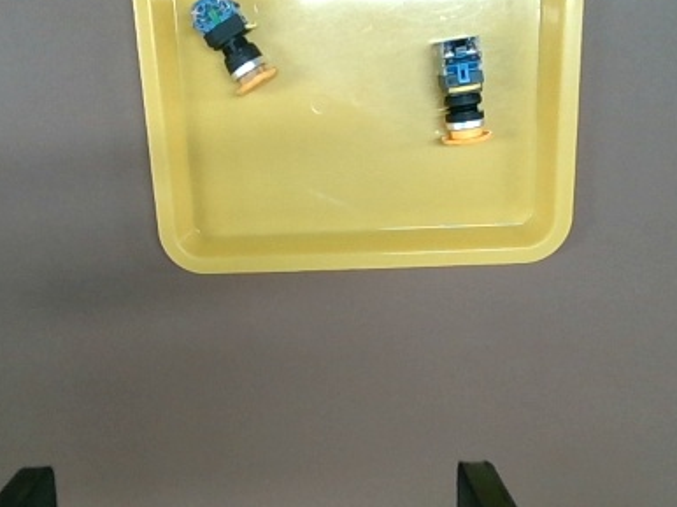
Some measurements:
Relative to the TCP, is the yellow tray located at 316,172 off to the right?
yes
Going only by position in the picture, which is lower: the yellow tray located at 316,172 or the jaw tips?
the jaw tips
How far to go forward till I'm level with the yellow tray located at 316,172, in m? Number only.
0.409
